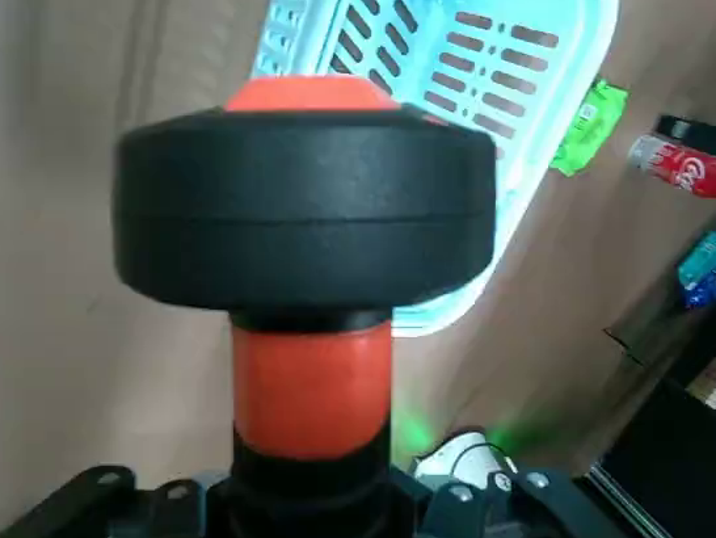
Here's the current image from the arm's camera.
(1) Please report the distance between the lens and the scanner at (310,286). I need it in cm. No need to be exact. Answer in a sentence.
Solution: Seen from the camera, the scanner at (310,286) lies at a depth of 8 centimetres.
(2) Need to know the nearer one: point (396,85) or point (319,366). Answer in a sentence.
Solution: Between point (396,85) and point (319,366), the one closer to the camera is point (319,366).
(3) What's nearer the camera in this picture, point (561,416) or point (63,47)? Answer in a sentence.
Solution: Of the two, point (561,416) and point (63,47), the one nearest the camera is point (63,47).
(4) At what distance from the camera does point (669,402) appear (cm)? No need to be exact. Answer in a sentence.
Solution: The camera's distance to point (669,402) comes out to 124 centimetres.
